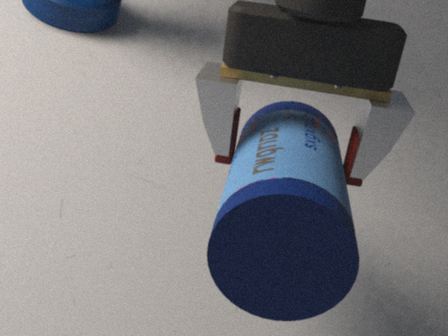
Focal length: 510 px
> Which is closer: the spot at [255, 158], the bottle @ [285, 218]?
the bottle @ [285, 218]
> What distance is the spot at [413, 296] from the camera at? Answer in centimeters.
43.7cm
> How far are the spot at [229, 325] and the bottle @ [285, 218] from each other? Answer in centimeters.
17.1cm
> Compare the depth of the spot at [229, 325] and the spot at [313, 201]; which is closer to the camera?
the spot at [313, 201]
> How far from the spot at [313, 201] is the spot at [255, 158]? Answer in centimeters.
5.1cm
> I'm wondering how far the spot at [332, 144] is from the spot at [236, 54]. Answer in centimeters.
7.5cm
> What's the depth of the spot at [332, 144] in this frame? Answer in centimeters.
28.9cm
